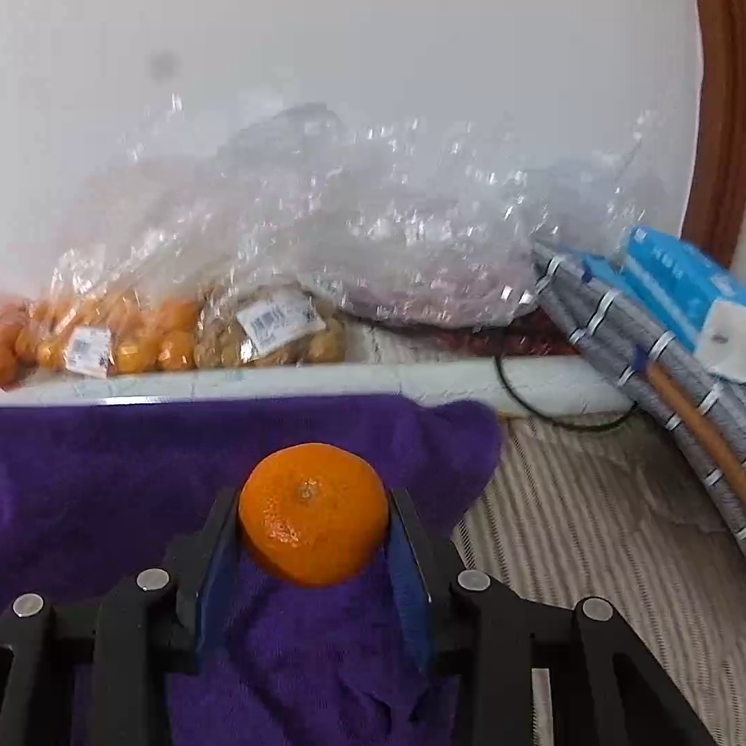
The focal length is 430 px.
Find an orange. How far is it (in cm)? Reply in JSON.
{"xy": [314, 506], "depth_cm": 10.2}
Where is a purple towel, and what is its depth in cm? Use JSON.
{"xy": [310, 714], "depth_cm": 13.4}
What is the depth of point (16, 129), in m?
0.26
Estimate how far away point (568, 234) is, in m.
0.29
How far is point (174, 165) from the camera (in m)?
0.30
